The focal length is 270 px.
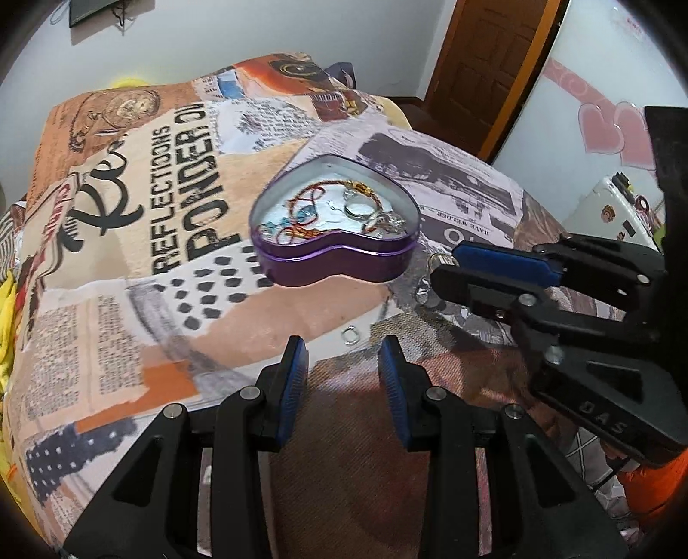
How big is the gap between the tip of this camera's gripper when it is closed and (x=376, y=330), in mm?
23

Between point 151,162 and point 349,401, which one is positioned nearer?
point 349,401

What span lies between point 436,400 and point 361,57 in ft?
6.168

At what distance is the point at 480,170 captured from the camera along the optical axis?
0.854ft

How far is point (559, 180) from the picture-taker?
2.515 feet

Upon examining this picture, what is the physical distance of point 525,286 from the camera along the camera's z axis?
0.089 meters

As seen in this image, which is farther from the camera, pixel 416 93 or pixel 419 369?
pixel 416 93

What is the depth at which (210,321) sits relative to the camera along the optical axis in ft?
0.440

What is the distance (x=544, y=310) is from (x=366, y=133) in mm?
264

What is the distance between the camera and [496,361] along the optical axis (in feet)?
0.444

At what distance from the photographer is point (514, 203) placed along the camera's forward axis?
0.757ft

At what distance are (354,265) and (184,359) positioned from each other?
0.351 feet

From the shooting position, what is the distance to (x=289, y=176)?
170 millimetres

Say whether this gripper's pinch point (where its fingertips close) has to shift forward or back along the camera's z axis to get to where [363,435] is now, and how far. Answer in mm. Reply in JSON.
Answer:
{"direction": "back", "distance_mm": 22}

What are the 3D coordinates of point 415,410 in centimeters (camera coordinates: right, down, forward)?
(2.1, 4.0, 7.0)

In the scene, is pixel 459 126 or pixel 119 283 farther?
pixel 459 126

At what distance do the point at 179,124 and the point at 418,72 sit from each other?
210.5cm

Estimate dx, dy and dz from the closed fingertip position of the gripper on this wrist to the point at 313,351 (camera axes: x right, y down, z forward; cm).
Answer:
(-1.6, 0.4, 0.4)

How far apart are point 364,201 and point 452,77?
205.6 cm

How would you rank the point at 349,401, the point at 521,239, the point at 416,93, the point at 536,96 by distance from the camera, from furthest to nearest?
the point at 416,93 > the point at 536,96 > the point at 521,239 > the point at 349,401

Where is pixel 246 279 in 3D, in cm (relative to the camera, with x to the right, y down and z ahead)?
(-6.0, 0.1, 15.4)

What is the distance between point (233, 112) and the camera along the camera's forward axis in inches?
10.23

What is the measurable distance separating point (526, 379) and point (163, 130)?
410 millimetres

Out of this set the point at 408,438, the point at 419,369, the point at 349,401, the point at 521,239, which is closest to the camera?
the point at 408,438

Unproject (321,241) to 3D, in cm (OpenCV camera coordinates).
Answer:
(-1.2, -1.8, 13.5)

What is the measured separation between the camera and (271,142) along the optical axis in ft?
0.812

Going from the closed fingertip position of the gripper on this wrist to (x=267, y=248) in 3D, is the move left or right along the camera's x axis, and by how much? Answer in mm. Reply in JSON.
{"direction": "left", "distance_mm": 40}
